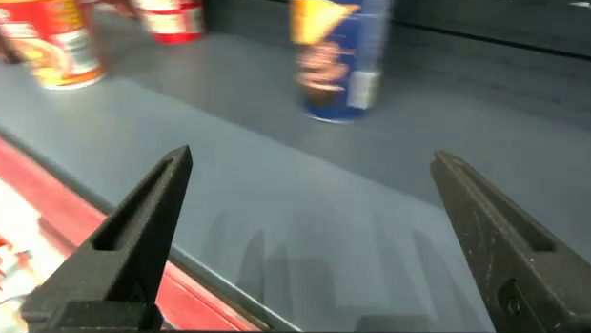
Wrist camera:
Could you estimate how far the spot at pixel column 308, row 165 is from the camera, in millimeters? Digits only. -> 231
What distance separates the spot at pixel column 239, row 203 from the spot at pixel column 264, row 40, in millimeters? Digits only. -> 276
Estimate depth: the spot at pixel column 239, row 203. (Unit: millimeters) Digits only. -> 205
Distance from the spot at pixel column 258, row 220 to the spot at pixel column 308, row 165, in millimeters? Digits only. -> 59
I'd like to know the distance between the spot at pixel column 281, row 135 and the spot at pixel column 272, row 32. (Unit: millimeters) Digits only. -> 211
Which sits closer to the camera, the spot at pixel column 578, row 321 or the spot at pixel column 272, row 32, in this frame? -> spot at pixel column 578, row 321
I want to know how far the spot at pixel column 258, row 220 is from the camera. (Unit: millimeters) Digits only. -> 196
